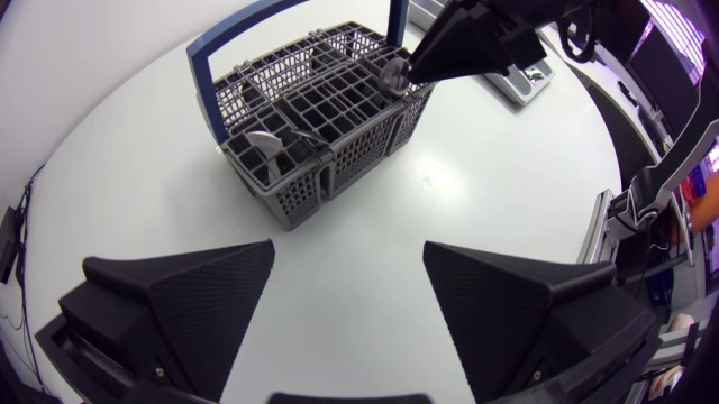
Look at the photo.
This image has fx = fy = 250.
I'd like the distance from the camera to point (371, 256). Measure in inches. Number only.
11.0
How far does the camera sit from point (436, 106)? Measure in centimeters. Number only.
38.9
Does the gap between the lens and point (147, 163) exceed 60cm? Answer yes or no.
no
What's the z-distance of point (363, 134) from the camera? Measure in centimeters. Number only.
22.4
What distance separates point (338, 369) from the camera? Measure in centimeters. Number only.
22.1
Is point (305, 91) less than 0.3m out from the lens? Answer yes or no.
yes
